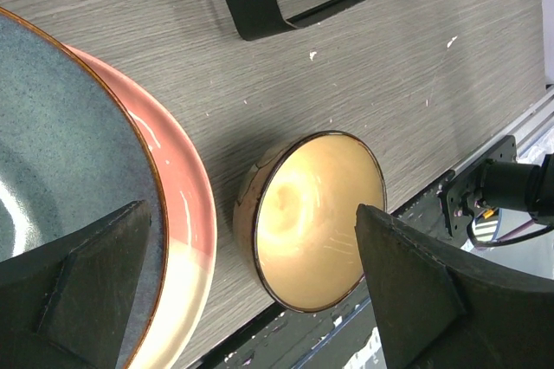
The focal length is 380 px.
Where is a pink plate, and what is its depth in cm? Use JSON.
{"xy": [188, 190], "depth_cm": 21.1}
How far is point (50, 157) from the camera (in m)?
0.166
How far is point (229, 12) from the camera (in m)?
0.277
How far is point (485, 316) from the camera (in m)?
0.064
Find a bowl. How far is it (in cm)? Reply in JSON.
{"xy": [315, 176], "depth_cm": 30.4}
